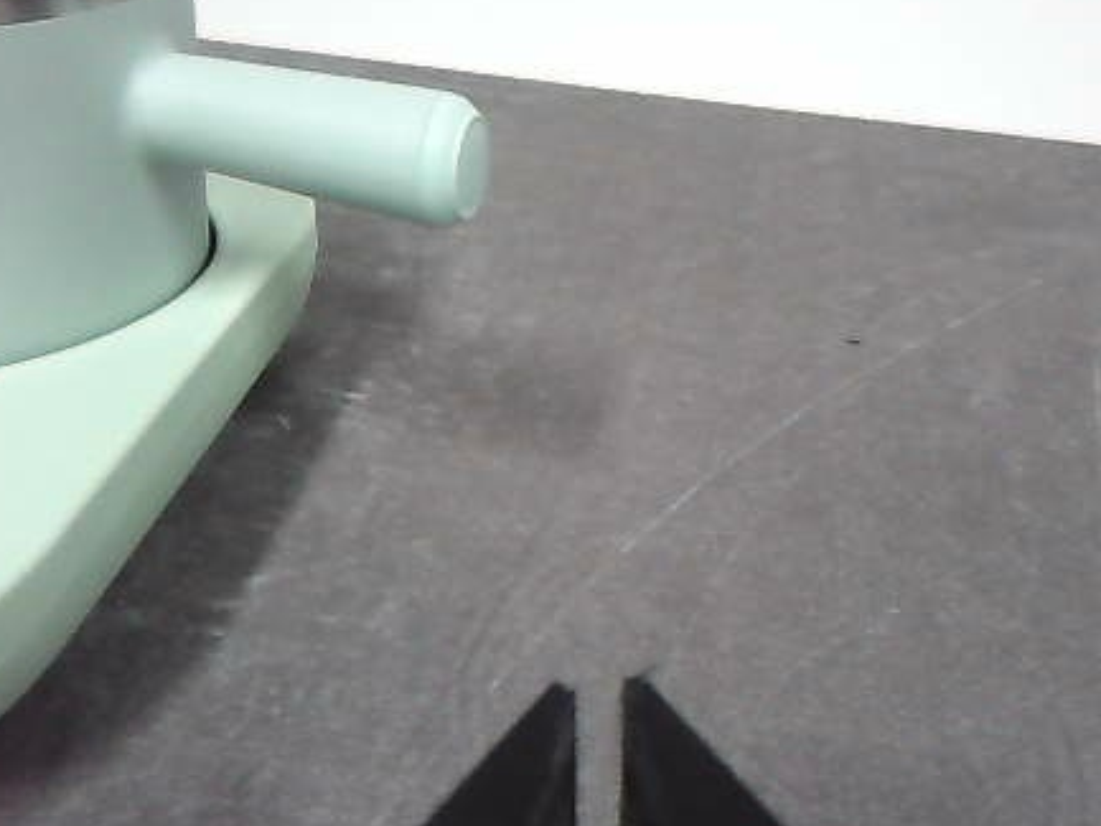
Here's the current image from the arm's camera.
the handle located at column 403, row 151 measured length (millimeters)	86
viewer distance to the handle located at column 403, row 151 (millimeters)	266
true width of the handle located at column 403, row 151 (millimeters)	29
